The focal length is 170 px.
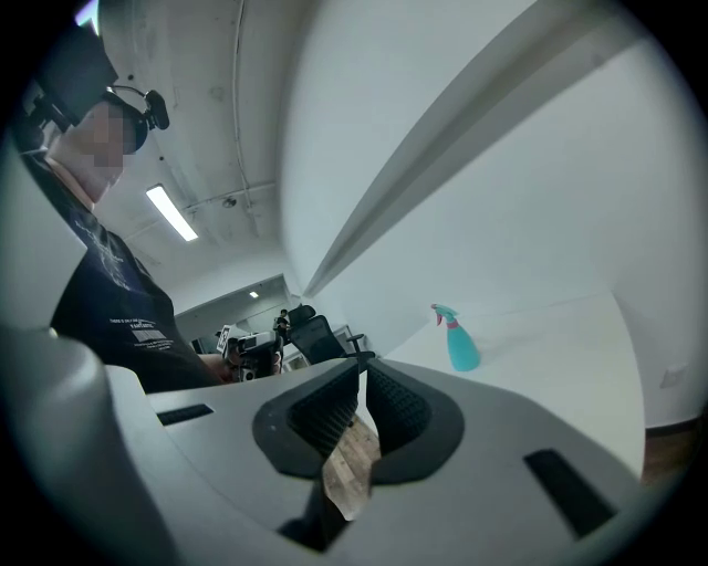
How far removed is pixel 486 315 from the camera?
22.67 inches

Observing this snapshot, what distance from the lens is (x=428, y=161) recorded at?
1.781 ft

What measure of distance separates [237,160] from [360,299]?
2346 mm

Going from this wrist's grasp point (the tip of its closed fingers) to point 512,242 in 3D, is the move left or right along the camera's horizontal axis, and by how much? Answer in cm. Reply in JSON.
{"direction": "right", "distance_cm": 50.0}

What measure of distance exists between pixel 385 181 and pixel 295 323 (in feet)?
5.016

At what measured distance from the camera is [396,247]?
2.852 ft

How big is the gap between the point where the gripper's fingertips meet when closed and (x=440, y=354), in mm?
555

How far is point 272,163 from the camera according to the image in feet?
5.955

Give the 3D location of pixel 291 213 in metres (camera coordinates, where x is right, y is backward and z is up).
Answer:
(-0.786, -1.829, 0.757)

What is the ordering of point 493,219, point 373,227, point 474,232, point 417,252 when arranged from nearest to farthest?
point 493,219
point 474,232
point 417,252
point 373,227

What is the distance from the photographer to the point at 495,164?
0.365m

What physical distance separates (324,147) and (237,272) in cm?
319.0

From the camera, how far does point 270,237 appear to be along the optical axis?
11.180 feet

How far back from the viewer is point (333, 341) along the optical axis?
177.0 centimetres

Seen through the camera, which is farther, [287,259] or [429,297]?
[287,259]

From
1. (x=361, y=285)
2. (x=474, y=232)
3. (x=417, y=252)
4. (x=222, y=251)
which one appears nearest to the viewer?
(x=474, y=232)

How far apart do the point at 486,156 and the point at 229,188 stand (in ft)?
9.707

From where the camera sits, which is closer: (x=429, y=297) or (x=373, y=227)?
(x=429, y=297)

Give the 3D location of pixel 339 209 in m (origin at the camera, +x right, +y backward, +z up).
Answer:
(-0.108, -0.911, 0.391)

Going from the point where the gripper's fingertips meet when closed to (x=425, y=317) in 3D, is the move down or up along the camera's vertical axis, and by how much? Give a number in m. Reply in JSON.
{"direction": "down", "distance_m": 0.169}

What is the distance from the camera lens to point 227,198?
1.773 meters

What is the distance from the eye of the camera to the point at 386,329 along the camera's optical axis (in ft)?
4.170

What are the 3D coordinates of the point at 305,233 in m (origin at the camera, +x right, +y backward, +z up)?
(-0.522, -1.604, 0.442)

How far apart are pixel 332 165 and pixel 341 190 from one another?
0.531 feet

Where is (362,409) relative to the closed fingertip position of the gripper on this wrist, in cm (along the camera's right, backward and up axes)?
(2.0, -31.8, -34.2)

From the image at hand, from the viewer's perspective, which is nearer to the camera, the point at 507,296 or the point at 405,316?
the point at 507,296

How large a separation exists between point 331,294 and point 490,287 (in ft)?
5.878
